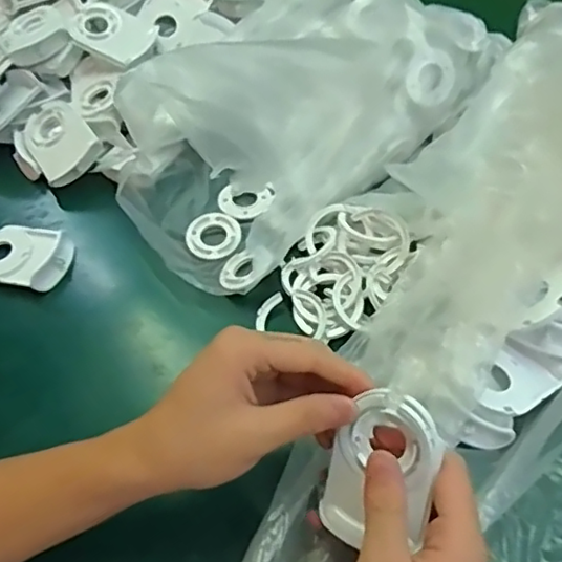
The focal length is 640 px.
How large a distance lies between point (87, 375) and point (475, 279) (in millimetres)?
272

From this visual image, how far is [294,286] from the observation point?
0.476 meters

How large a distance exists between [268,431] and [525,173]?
0.704ft

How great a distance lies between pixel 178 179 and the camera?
576 millimetres

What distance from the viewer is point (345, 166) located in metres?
0.521

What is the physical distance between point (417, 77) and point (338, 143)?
102mm

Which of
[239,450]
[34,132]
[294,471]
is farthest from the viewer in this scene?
[34,132]

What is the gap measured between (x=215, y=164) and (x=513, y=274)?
0.692ft

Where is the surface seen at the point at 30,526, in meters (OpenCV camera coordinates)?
(-0.128, 0.126, 0.321)

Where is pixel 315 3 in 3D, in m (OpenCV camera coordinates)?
(0.031, -0.259, 0.615)

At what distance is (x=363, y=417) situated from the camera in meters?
0.334

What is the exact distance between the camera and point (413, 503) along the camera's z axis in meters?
0.321

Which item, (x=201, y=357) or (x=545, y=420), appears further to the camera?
(x=545, y=420)

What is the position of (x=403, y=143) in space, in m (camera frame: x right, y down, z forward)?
(0.100, -0.113, 0.539)

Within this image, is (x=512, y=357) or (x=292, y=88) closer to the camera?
(x=512, y=357)

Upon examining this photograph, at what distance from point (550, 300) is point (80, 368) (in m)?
0.319

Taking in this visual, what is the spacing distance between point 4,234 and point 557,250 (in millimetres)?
424

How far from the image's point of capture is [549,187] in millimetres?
382

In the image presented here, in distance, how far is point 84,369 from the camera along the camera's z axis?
0.455m

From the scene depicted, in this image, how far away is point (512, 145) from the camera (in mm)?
386

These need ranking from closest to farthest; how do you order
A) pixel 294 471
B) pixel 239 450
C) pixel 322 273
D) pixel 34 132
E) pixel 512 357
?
1. pixel 239 450
2. pixel 294 471
3. pixel 512 357
4. pixel 322 273
5. pixel 34 132

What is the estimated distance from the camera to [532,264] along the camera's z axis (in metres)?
0.400

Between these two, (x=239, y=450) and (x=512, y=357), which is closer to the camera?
(x=239, y=450)
